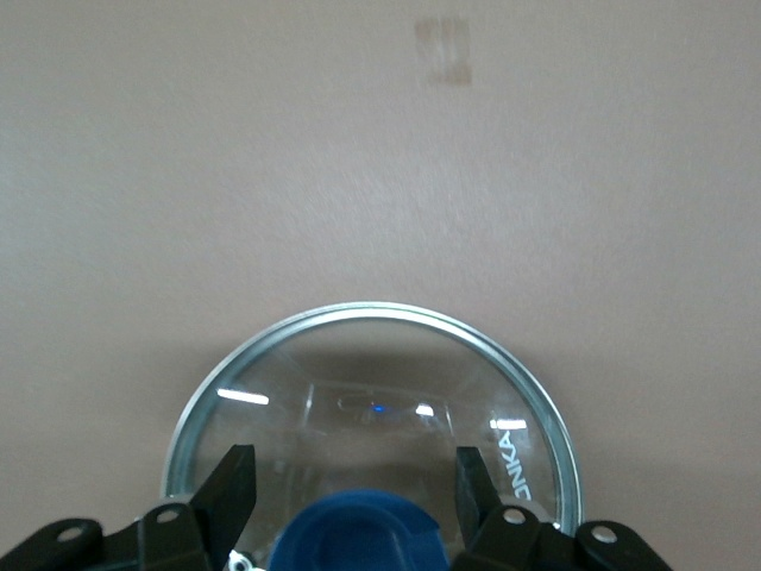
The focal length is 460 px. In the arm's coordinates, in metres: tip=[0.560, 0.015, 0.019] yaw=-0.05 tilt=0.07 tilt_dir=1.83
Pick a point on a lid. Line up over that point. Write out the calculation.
Lid: pixel (352, 395)
Spot straight below the gripper: (355, 465)
Offset right in the image ≈ -0.003 m
Offset up in the image ≈ 0.018 m
Image right, in the arm's axes = (cos(yaw), sin(yaw)) = (cos(-0.05), sin(-0.05)) = (0.999, -0.050)
Image up, in the arm's axes = (-sin(yaw), cos(yaw)) = (0.050, 0.999)
Move = offset right * image right + offset up * image up = -0.003 * (0.999, -0.050) + 0.018 * (0.050, 0.999) = (-0.002, 0.018) m
Goal = tip + move = (0.560, 0.015) + (-0.002, 0.018) = (0.558, 0.033) m
Distance to move = sqrt((-0.002)^2 + 0.018^2) = 0.018 m
Lined up to begin with (within 0.02 m)? 0.018 < 0.02, so yes
